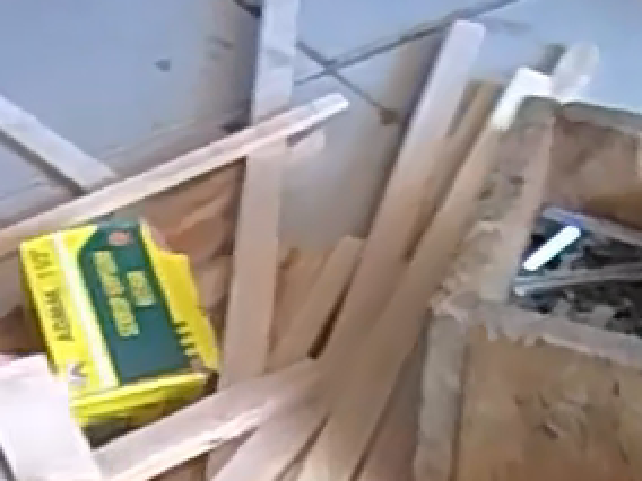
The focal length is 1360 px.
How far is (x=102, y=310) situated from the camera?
2.557 ft

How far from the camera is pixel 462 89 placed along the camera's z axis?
1.056m

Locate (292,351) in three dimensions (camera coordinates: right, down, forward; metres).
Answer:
(-0.016, 0.065, 0.796)

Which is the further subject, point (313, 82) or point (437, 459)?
point (313, 82)

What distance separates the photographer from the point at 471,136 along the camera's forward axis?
3.267 feet

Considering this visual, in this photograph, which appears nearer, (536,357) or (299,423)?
(536,357)

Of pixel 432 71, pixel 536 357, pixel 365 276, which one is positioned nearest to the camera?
pixel 536 357

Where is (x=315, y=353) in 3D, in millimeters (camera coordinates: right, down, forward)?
(-3, 65, 777)

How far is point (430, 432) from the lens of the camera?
64.3cm

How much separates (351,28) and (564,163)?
43.6 cm

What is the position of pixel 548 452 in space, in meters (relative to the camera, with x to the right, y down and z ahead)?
(0.105, 0.099, 0.624)

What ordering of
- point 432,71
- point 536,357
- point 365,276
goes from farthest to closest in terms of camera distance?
point 432,71, point 365,276, point 536,357

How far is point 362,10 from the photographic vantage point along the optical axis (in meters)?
1.152

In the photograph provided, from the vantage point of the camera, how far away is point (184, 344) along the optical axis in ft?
2.529

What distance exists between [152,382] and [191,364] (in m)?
0.024

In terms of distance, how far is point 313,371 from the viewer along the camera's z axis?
0.759 m

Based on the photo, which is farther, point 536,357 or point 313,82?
point 313,82

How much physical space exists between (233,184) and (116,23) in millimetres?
263

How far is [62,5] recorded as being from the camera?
119.1cm

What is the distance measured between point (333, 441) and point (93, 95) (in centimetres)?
47.2

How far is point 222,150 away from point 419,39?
0.826ft

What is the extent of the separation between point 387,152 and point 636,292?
0.311m

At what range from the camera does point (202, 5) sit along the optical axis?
116.1cm
